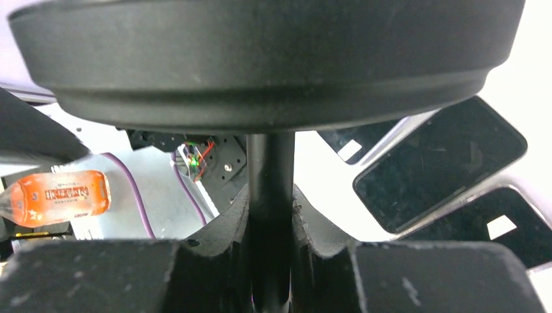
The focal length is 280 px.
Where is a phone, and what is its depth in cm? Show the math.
Location: (466, 143)
Opposite edges: (417, 128), (458, 194)
Span in pixels = √((458 - 417)² + (194 - 128)²) = 78 px
Real span ≈ 7.3 cm
Depth = focal length · real span / span in pixels = 280 · 7.3 / 78 = 26.2 cm
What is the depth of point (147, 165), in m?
0.545
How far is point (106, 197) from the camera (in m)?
0.606
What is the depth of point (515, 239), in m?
0.245
